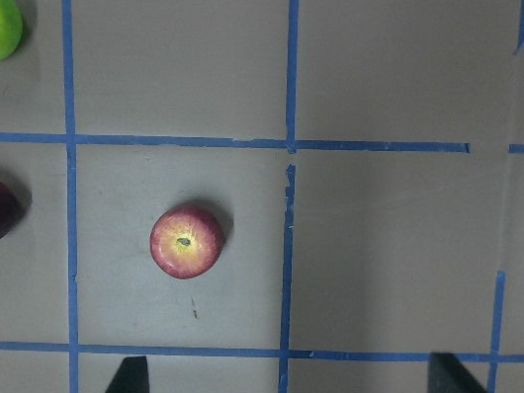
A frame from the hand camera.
(1) how far left-right is the apple at pixel (186, 235) relative to the hand
Solution: 77 mm left.
(2) How far ahead, along the approach direction, is the apple at pixel (186, 235) from the gripper fingers?
Solution: Roughly 289 mm.
